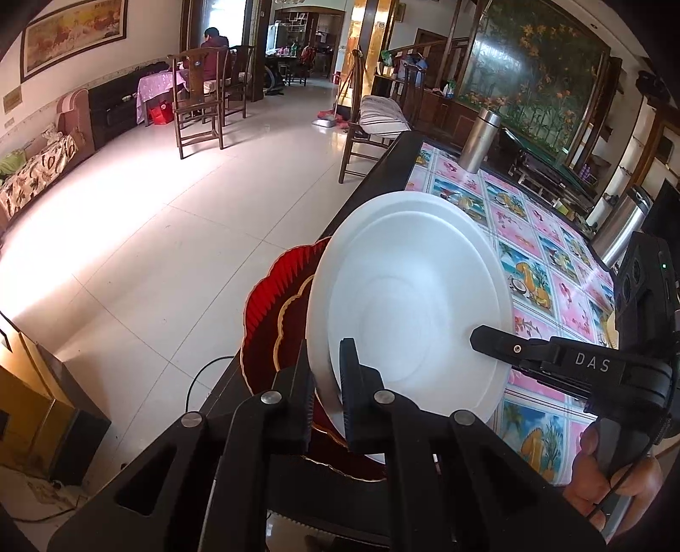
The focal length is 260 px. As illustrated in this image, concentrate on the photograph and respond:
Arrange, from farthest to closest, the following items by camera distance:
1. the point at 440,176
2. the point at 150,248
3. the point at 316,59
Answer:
the point at 316,59, the point at 150,248, the point at 440,176

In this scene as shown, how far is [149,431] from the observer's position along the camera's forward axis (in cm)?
69.3

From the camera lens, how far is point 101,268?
3.577ft

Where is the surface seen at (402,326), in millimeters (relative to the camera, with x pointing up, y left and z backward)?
(-33, -51, -171)

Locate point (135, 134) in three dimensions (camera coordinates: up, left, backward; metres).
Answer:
(1.844, 2.458, -2.310)

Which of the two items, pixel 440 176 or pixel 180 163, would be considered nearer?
pixel 440 176

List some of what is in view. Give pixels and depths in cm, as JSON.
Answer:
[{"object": "larger red scalloped plate", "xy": [276, 293], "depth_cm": 19.9}, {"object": "chair", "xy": [366, 128], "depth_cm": 135.3}]

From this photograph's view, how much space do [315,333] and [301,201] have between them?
5.443 feet

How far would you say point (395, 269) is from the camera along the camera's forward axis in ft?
0.549

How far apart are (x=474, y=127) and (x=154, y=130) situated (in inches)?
137.02

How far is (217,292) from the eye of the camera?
114.1 centimetres

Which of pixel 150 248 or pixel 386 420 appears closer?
pixel 386 420

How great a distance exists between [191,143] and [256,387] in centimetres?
263.0

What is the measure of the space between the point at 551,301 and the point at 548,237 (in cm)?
26.1

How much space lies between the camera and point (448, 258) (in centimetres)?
17.0

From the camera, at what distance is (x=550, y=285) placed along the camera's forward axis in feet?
1.146

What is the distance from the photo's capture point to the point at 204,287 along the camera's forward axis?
3.759ft

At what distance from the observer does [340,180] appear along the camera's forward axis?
6.181ft
